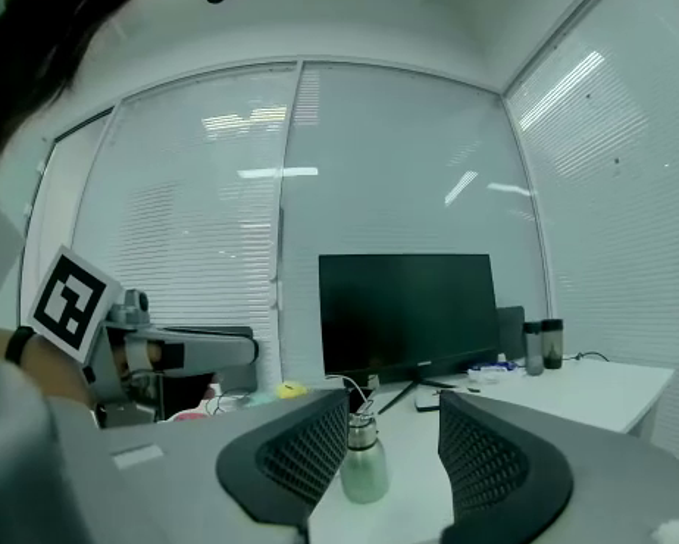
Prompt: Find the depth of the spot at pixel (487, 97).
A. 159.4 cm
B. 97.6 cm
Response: B.

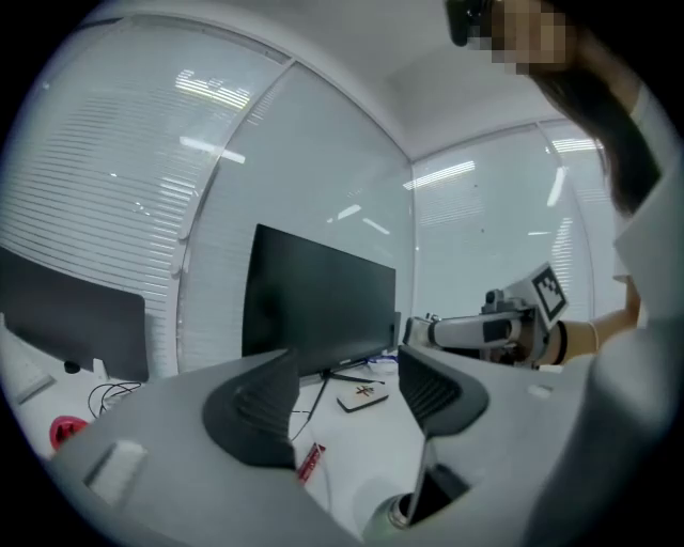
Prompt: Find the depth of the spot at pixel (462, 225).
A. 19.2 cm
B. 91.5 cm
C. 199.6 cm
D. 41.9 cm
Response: B.

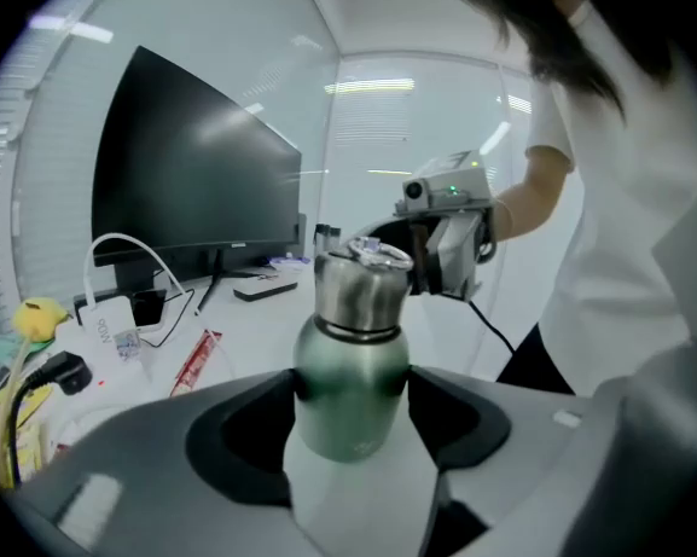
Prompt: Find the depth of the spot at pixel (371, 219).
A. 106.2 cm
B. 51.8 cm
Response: A.

